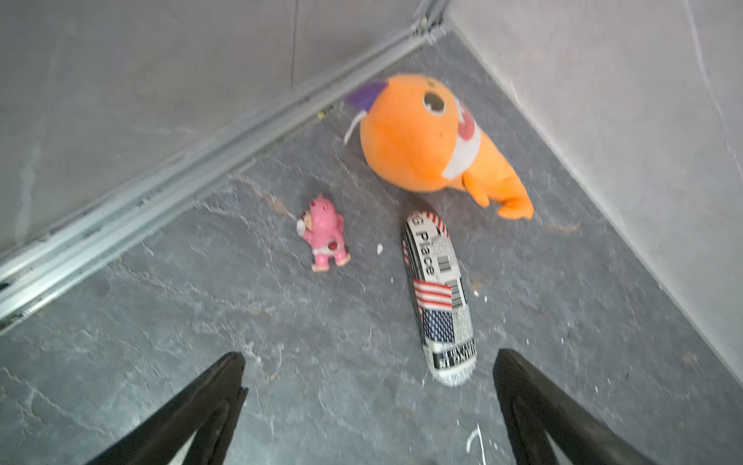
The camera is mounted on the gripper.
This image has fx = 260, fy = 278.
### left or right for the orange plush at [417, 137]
Right.

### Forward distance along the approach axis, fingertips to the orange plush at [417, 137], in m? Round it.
0.16m.

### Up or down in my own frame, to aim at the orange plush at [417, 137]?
Up.

